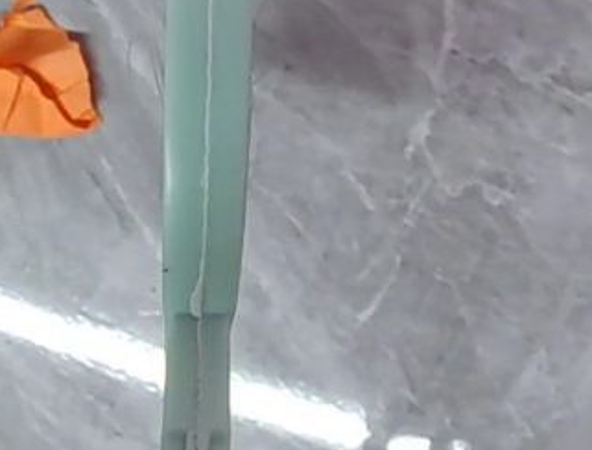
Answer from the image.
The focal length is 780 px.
Q1. What's the range from the camera to the surface at 436,331?
a: 13 centimetres
b: 6 centimetres
c: 27 centimetres
A1. c

Q2. Give me the depth of the surface at 67,430.
a: 122 centimetres
b: 247 centimetres
c: 60 centimetres
d: 30 centimetres
A2. d

Q3. Can you tell how far the surface at 17,28 is from the camera?
a: 26 centimetres
b: 5 centimetres
c: 15 centimetres
d: 8 centimetres
A3. a

Q4. How far away from the viewer does the surface at 397,349 sit?
a: 11 centimetres
b: 27 centimetres
c: 7 centimetres
d: 17 centimetres
A4. b

Q5. i need the depth for the surface at 4,153
a: 27 centimetres
b: 47 centimetres
A5. a

Q6. What is the Euclidean distance between the surface at 4,153 and the surface at 17,28?
a: 15 centimetres
b: 5 centimetres
c: 8 centimetres
d: 26 centimetres
A6. b

